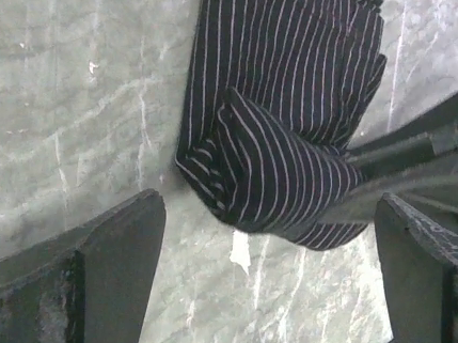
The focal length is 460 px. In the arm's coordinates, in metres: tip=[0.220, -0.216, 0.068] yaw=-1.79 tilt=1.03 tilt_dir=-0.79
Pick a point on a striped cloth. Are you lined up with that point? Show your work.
Striped cloth: at (288, 61)
Spot straight below the gripper: (187, 179)
Offset right in the image ~ 0.049 m
Offset up in the image ~ 0.050 m
Image right, in the arm's axes = (cos(yaw), sin(yaw)) = (cos(-1.79), sin(-1.79)) = (-0.217, -0.976)
Image up, in the arm's axes = (-sin(yaw), cos(yaw)) = (0.976, -0.217)
Move = offset right * image right + offset up * image up = 0.049 * (-0.217, -0.976) + 0.050 * (0.976, -0.217) = (0.038, -0.059) m
Goal = tip + move = (0.220, -0.216) + (0.038, -0.059) = (0.258, -0.275) m
Distance to move = sqrt(0.038**2 + (-0.059)**2) = 0.070 m
Lined up (within 0.02 m)? 0.070 >= 0.02, so no
